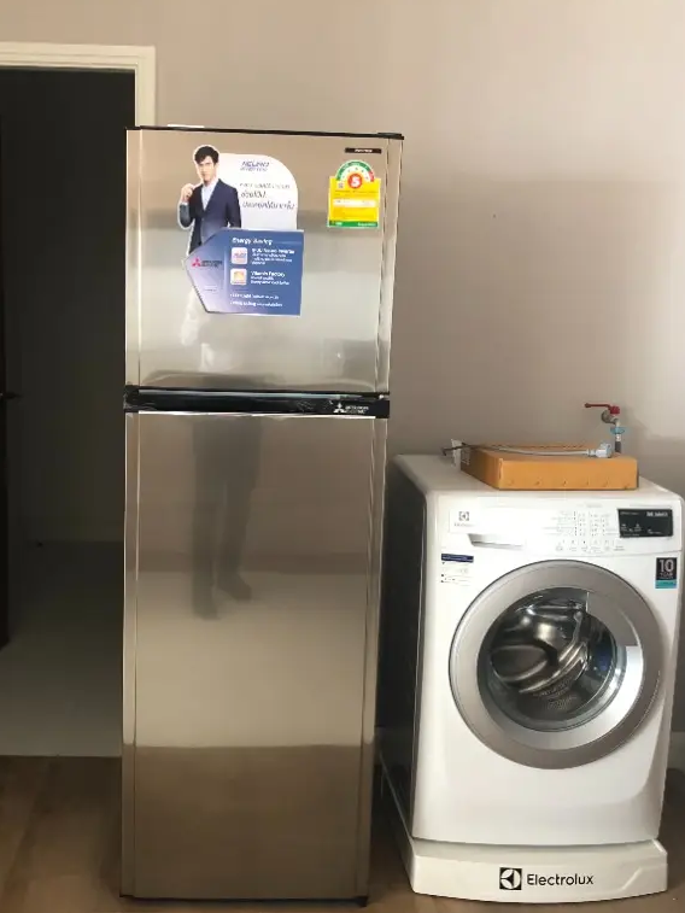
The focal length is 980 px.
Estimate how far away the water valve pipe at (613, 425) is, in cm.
277.5
